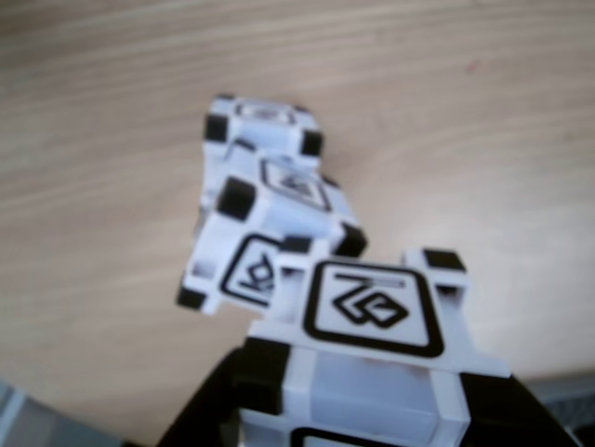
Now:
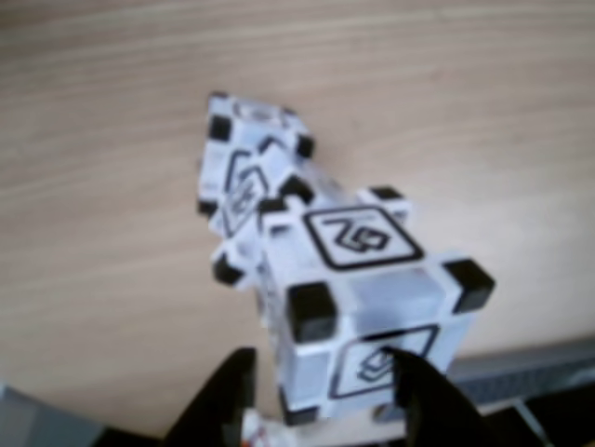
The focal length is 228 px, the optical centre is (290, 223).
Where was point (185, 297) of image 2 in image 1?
[172, 312]
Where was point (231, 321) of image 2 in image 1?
[224, 332]
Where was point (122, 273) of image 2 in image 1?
[99, 293]
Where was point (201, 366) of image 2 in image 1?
[195, 378]
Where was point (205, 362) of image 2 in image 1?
[199, 374]
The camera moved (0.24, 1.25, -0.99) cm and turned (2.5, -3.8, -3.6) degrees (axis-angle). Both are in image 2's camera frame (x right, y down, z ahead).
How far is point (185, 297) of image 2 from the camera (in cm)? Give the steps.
In image 1: (172, 312)
Lens distortion: small
Without the rotation = (172, 312) rotated by (-2.5, 3.8, 3.6) degrees = (183, 313)
Shift in y = 313 − 297 = 16 px
Pixels from centre = 313 − 223 = 90 px
Depth = (focal length × move down − pixels from centre × move ahead) / shift = (228 × 1.25 − 90 × (-0.99)) / 16 = (285 − (-89.1)) / 16 = 374.1 / 16 = 23.4 cm
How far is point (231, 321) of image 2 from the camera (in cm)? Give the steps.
In image 1: (224, 332)
Lens distortion: small
Without the rotation = (224, 332) rotated by (-2.5, 3.8, 3.6) degrees = (232, 338)
Shift in y = 338 − 321 = 17 px
Pixels from centre = 338 − 223 = 115 px
Depth = (focal length × move down − pixels from centre × move ahead) / shift = (228 × 1.25 − 115 × (-0.99)) / 17 = (285 − (-113.85)) / 17 = 398.85 / 17 = 23.5 cm
